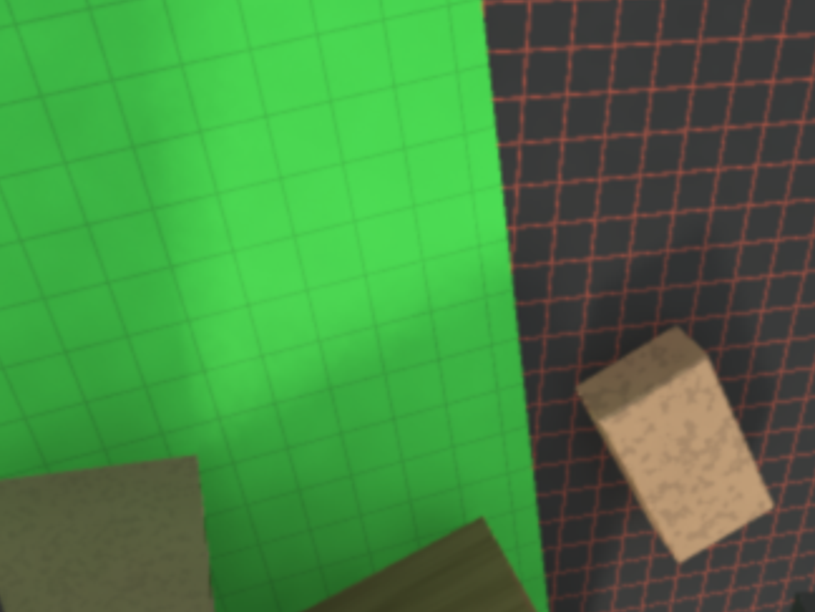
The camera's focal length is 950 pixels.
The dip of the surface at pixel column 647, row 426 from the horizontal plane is 0 deg.
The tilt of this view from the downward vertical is 31 deg.
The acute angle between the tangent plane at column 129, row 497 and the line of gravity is 0 deg.
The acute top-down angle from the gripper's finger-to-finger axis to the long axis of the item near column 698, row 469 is 60 deg.
